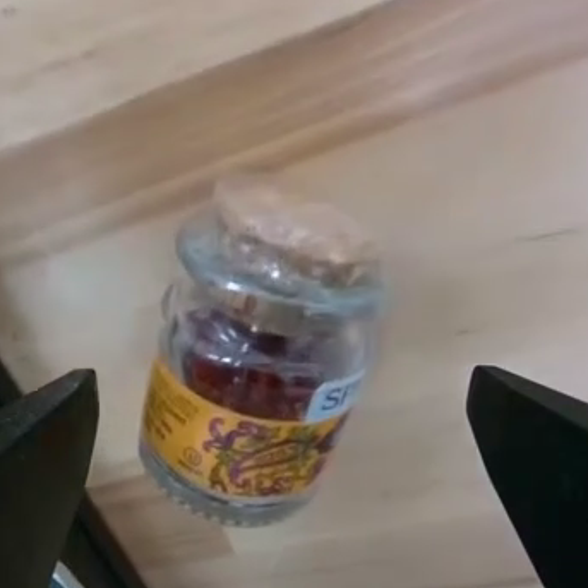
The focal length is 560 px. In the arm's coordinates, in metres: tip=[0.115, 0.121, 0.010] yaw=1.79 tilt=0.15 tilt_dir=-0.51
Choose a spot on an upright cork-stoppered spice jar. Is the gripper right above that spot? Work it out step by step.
Upright cork-stoppered spice jar: pixel (256, 378)
Spot straight below the gripper: (285, 390)
Offset right in the image: about -0.006 m
Offset up in the image: about 0.006 m
Image right, in the arm's axes = (cos(yaw), sin(yaw)) = (cos(1.79), sin(1.79)) = (-0.217, 0.976)
Image up, in the arm's axes = (-sin(yaw), cos(yaw)) = (-0.976, -0.217)
Move = offset right * image right + offset up * image up = -0.006 * (-0.217, 0.976) + 0.006 * (-0.976, -0.217) = (-0.005, -0.007) m
New position = tip + move = (0.115, 0.121) + (-0.005, -0.007) = (0.110, 0.114) m
Length of the move = sqrt((-0.005)^2 + (-0.007)^2) = 0.009 m
Lined up (within 0.02 m)? 0.009 < 0.02, so yes
